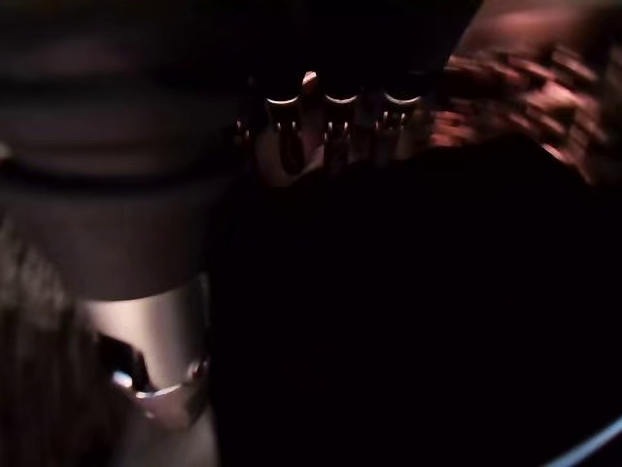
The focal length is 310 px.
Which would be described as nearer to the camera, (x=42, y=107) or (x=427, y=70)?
(x=42, y=107)

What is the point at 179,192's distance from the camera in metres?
0.06

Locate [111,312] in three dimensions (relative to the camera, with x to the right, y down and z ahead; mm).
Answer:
(-48, 17, 80)

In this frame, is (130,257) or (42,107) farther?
(130,257)

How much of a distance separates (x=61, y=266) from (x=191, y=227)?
0.106 feet

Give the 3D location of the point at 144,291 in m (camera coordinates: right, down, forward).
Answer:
(-0.039, 0.011, 0.079)

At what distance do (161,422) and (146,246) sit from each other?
0.233 ft

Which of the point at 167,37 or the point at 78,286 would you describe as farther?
the point at 78,286

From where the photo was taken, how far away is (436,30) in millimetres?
69

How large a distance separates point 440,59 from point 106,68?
0.07 meters

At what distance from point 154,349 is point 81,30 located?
2.99 inches

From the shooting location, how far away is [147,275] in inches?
3.01

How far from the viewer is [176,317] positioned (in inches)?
3.41

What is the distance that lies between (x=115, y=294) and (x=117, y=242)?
0.02m

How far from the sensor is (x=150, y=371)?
0.09 m

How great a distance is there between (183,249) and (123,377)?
4.8 centimetres

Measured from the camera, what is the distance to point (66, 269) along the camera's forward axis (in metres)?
0.07

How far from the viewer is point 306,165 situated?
0.13m

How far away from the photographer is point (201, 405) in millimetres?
112

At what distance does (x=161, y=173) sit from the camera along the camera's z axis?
0.06 meters

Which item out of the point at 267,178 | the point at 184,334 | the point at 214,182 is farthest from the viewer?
the point at 267,178

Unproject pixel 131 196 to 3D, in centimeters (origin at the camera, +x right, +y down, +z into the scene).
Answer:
(-3.3, -1.0, 6.1)

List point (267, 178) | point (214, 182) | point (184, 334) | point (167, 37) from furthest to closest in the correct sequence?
1. point (267, 178)
2. point (184, 334)
3. point (214, 182)
4. point (167, 37)
